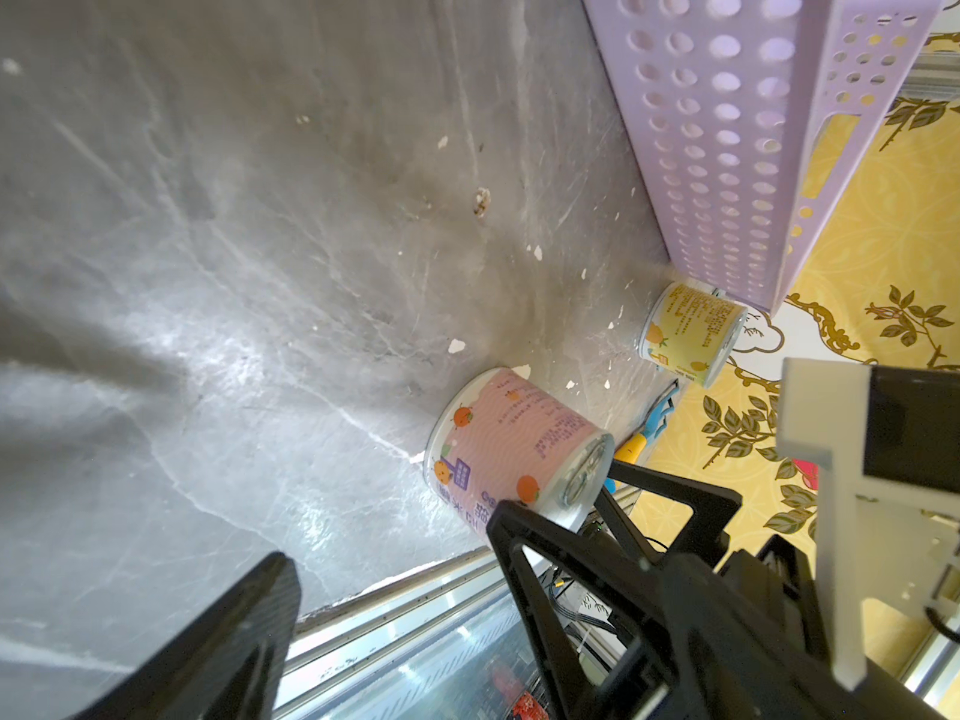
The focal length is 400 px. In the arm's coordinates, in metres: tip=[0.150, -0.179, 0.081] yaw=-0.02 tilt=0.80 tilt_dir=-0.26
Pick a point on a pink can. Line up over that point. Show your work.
Pink can: at (514, 446)
Where the gripper would land: (316, 405)
Gap right in the image ~ 0.061 m
Gap up in the image ~ -0.038 m
Image right, in the arm's axes = (cos(yaw), sin(yaw)) = (cos(-0.02), sin(-0.02)) = (1.000, -0.020)
Image up, in the arm's axes = (-sin(yaw), cos(yaw)) = (0.020, 1.000)
Move = gap right * image right + gap up * image up = 0.061 * (1.000, -0.020) + (-0.038) * (0.020, 1.000) = (0.060, -0.039) m
Goal = tip + move = (0.150, -0.179) + (0.060, -0.039) = (0.210, -0.218) m
Length of the move = sqrt(0.060**2 + (-0.039)**2) = 0.072 m
Lined up already (within 0.02 m)? 0.072 >= 0.02, so no
